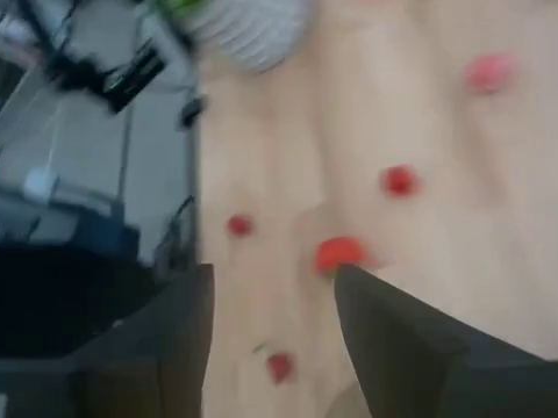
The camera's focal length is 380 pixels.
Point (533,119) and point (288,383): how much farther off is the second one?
~61 mm
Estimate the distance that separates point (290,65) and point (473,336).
~454 mm
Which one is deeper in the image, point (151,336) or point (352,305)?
point (352,305)
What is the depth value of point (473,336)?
~68 mm
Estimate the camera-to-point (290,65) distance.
~475 mm
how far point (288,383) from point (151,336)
~317 mm
